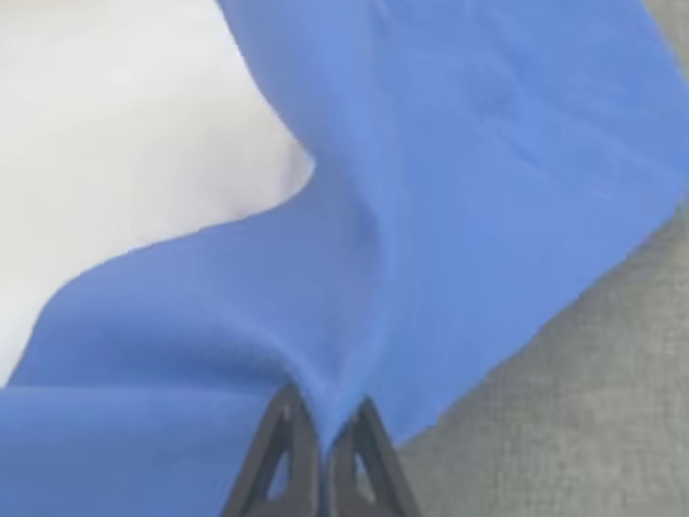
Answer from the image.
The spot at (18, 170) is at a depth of 27 centimetres.
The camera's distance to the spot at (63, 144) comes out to 28 centimetres.
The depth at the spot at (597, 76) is 23 centimetres.
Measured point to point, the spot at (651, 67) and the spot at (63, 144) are 21 centimetres apart.
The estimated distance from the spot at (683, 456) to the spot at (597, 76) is 12 centimetres.
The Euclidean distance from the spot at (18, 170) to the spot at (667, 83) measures 22 centimetres.
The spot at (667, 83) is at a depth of 23 centimetres.
